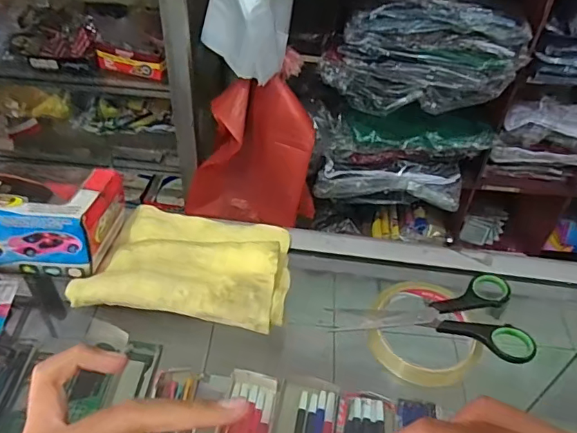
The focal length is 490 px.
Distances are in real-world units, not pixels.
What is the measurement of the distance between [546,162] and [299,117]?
64.1 cm

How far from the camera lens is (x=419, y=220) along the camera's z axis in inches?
56.82

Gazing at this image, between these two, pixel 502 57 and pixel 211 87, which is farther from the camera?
pixel 211 87

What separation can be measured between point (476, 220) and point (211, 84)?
93.3 centimetres

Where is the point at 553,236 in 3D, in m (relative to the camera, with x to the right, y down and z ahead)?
(0.822, 0.063, 1.533)

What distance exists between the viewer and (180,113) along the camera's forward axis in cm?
103.9

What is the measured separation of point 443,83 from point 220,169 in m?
0.54

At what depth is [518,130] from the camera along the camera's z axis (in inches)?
44.90

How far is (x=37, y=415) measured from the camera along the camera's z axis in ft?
0.64

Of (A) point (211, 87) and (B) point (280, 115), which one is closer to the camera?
(B) point (280, 115)

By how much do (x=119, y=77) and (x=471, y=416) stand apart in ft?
3.56

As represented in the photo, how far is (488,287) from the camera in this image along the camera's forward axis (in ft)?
1.38

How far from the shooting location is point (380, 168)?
122.7 centimetres

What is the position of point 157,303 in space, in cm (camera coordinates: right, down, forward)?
(-10.2, 6.8, 38.4)

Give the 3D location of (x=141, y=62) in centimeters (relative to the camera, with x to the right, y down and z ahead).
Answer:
(-32.0, -33.4, 107.2)

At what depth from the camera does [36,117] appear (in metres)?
1.32

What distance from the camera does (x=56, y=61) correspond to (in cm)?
107.3

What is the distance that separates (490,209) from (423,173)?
0.48m

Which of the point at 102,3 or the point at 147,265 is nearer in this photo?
the point at 147,265

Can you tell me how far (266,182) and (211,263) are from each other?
788mm

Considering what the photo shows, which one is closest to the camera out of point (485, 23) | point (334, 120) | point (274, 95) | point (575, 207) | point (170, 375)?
point (170, 375)

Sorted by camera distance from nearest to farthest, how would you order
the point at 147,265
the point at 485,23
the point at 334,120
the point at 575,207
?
the point at 147,265, the point at 485,23, the point at 334,120, the point at 575,207

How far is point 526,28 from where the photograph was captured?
95.8cm
